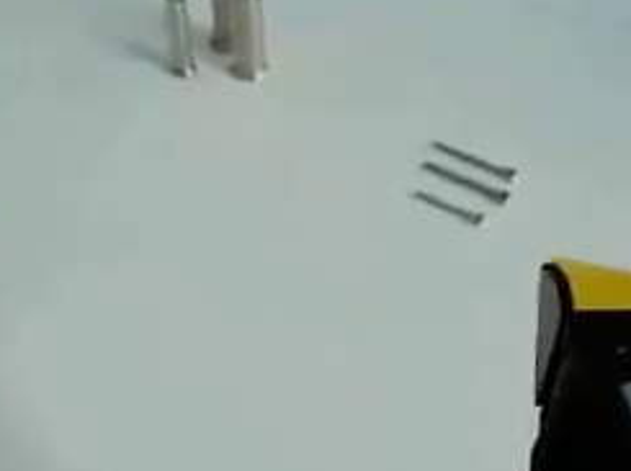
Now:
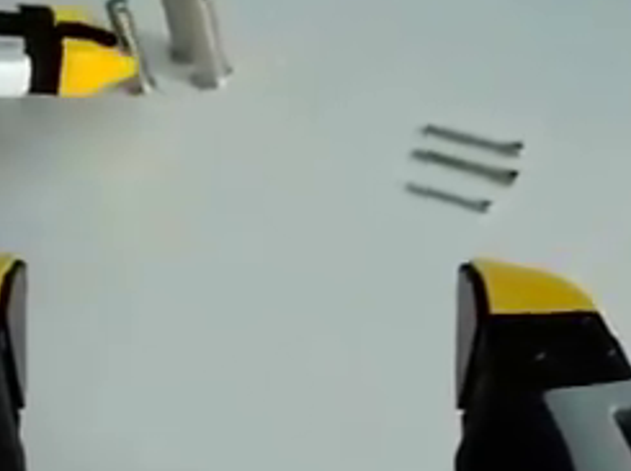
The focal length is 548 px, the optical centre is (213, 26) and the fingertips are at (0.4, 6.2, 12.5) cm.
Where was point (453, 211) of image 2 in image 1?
[452, 222]
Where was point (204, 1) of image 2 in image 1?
[256, 1]
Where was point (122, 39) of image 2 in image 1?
[173, 26]
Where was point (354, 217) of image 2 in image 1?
[367, 216]
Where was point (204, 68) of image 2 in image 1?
[243, 61]
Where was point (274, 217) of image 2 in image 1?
[298, 207]
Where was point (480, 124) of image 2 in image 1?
[482, 148]
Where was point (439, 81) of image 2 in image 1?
[451, 104]
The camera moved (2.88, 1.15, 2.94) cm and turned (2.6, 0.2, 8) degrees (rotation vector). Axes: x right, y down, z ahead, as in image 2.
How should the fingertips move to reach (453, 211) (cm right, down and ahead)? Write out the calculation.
Same point in image 1: (452, 222)
Lens distortion: too large to triangulate
Estimated depth: about 20.8 cm
Right of the camera: about 10.2 cm
Down from the camera: about 7.9 cm
From the fingertips = (right, down, depth) - fingertips = (10.2, 7.9, 20.8) - (0.4, 6.2, 12.5) = (9.8, 1.7, 8.3) cm
Between the fingers? no
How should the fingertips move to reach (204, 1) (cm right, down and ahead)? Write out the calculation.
Same point in image 1: (256, 1)
Lens distortion: small
Without the rotation = (256, 1) rotated by (-2.6, -0.2, -8) degrees = (252, 20)
Disparity in x = 252 - 204 = 48 px
Pixels from centre = 252 - 213 = 39 px
Depth = (focal length * move right - pixels from centre * move ahead) / disparity = (548 * 2.88 - 39 * 2.94) / 48 = (1578.24 - 114.66) / 48 = 1463.58 / 48 = 30.5 cm
Right of the camera = (x - centre x) * depth / focal length = (204 - 213) * 30.5 / 548 = -0.5 cm
Down from the camera = (y - centre y) * depth / focal length = (1 - 26) * 30.5 / 548 = -1.4 cm
From the fingertips = (right, down, depth) - fingertips = (-0.5, -1.4, 30.5) - (0.4, 6.2, 12.5) = (-0.9, -7.6, 18.0) cm
Between the fingers? no
